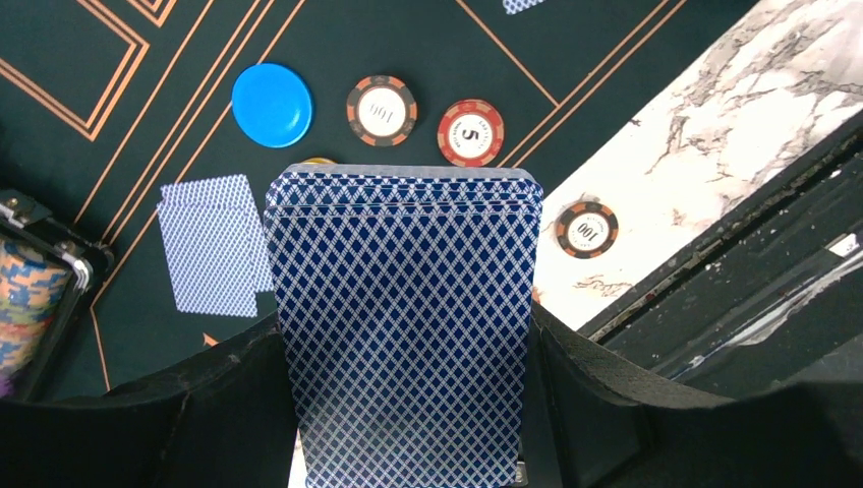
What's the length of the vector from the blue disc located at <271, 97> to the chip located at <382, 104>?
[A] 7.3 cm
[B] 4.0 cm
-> A
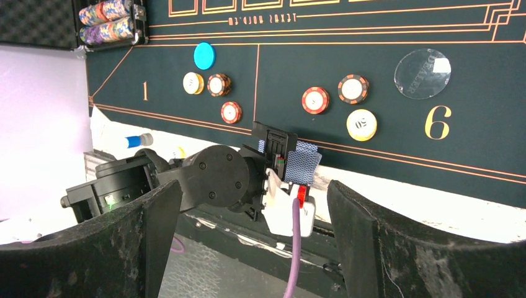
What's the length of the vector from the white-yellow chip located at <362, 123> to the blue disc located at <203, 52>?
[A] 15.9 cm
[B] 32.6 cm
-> B
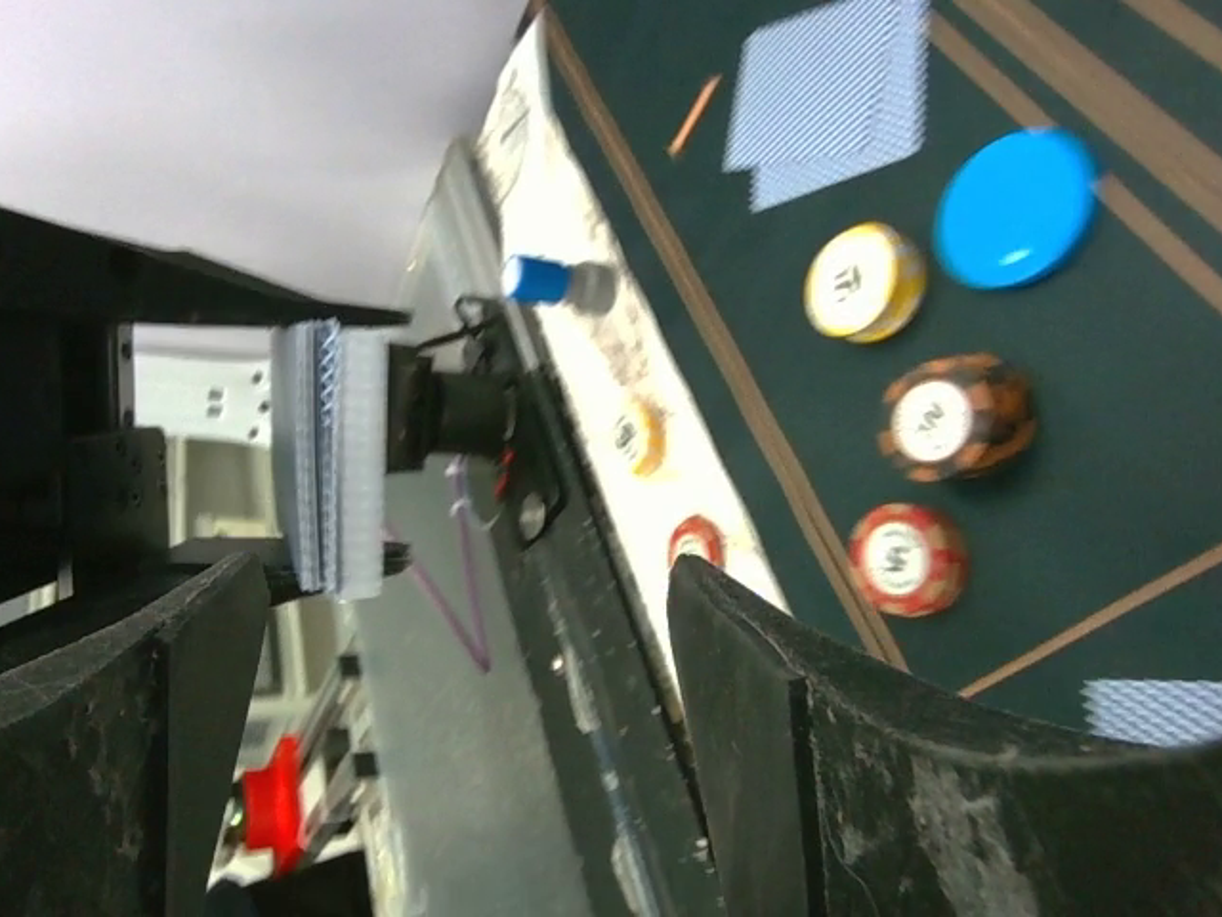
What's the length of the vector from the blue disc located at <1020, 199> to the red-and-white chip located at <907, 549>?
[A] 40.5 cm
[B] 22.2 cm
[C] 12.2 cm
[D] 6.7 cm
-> C
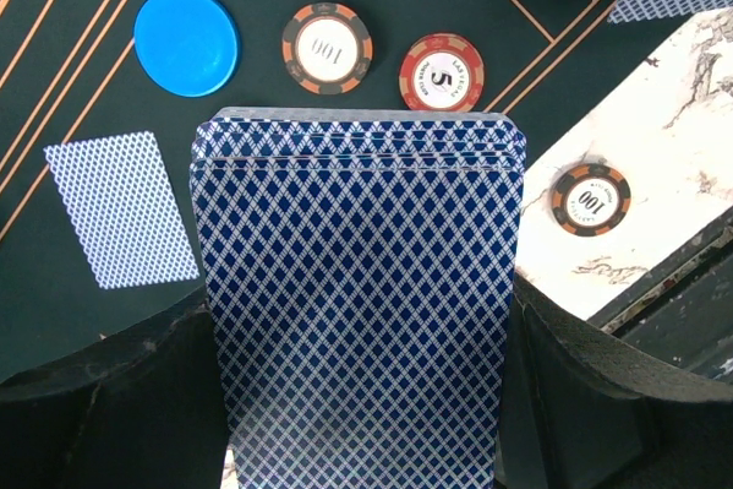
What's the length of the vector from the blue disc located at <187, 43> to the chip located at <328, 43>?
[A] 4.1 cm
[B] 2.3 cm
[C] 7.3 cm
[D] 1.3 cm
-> C
